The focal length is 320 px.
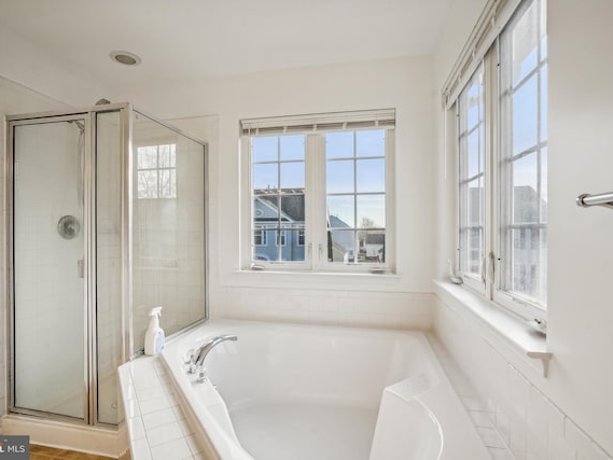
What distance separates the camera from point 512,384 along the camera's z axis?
987mm

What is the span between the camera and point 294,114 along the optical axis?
231cm

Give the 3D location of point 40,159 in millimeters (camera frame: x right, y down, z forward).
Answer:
(-1570, -413, 1855)

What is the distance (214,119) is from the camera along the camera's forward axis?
2430 mm

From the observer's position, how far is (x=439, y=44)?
6.58ft

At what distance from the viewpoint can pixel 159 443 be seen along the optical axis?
1019mm

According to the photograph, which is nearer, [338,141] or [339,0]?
[339,0]

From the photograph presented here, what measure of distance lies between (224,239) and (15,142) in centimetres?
136

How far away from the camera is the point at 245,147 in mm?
2457

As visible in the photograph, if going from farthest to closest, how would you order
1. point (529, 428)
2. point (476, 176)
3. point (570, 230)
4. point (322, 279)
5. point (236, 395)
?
point (322, 279)
point (236, 395)
point (476, 176)
point (529, 428)
point (570, 230)

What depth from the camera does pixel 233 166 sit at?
240 centimetres

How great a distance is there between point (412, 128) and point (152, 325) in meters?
2.02

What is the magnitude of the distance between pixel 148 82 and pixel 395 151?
1974mm

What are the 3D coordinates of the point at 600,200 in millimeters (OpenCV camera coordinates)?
(476, -47, 531)

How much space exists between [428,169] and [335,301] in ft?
3.58

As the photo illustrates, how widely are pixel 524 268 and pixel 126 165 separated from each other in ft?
6.10

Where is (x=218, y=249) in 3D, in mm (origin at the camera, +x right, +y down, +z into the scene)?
(-672, 147, 2419)

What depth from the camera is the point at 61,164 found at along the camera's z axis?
5.97 ft

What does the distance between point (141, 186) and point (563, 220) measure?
1864mm

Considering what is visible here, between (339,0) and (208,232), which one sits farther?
(208,232)

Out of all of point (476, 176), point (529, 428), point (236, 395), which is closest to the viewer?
point (529, 428)

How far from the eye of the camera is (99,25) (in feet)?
5.94

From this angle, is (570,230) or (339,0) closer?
(570,230)
